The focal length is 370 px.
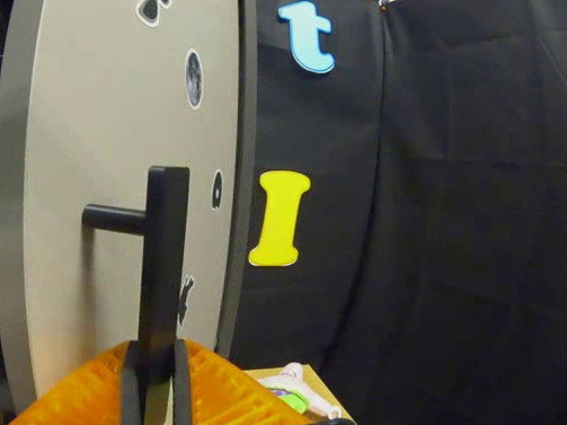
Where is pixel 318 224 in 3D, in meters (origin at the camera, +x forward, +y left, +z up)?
(0.974, -0.096, -0.038)

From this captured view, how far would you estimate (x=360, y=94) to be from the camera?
3.233 feet

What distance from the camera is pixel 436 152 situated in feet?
2.971

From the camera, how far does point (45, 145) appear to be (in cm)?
9.0

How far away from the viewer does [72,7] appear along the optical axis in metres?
0.091

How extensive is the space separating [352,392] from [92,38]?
120.8 cm

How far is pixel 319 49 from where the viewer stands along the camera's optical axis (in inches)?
36.19

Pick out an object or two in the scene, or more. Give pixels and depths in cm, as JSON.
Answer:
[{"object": "dark bar handle", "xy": [162, 259], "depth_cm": 11.1}, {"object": "small green-and-pink toy", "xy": [302, 393], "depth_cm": 61.8}, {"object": "door", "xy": [115, 135], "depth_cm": 13.3}]

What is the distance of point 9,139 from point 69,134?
24mm

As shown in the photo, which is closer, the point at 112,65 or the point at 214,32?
the point at 112,65

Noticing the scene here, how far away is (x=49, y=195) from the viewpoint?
0.095 m

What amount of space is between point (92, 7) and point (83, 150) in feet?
0.215

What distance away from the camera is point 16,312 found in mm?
86

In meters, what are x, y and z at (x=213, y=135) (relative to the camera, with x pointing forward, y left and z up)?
(0.288, 0.056, 0.071)

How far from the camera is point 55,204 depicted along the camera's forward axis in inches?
3.90

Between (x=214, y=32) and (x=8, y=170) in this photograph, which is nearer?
(x=8, y=170)

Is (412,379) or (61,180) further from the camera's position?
(412,379)
